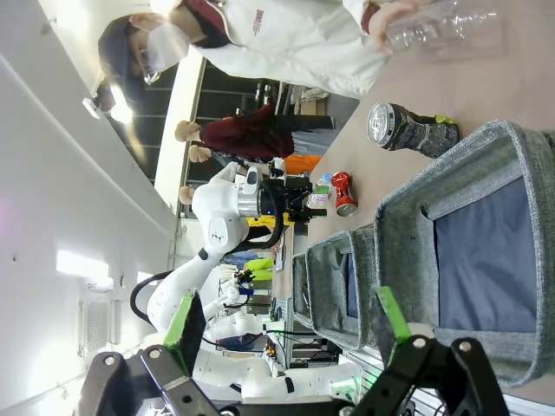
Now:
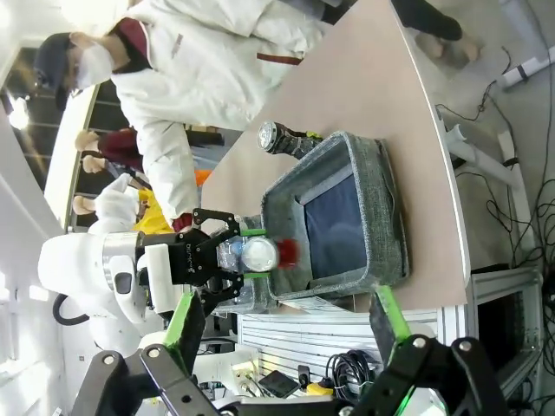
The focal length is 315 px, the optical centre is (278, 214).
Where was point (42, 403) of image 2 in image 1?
hidden
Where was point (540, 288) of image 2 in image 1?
out of view
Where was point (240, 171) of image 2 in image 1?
[351, 163]
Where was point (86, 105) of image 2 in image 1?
[191, 94]
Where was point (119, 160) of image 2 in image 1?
[223, 149]
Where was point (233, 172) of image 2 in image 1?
[343, 163]
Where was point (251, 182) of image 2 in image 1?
[363, 178]
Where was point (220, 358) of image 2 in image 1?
[320, 373]
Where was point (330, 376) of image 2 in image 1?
out of view
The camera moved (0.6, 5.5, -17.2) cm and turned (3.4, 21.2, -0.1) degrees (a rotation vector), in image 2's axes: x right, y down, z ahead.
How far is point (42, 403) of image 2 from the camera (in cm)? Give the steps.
In image 1: hidden, so can't triangulate
Estimated depth ≈ 258.0 cm
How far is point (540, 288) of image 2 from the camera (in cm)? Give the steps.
In image 1: out of view, so can't triangulate
Estimated depth ≈ 75.6 cm
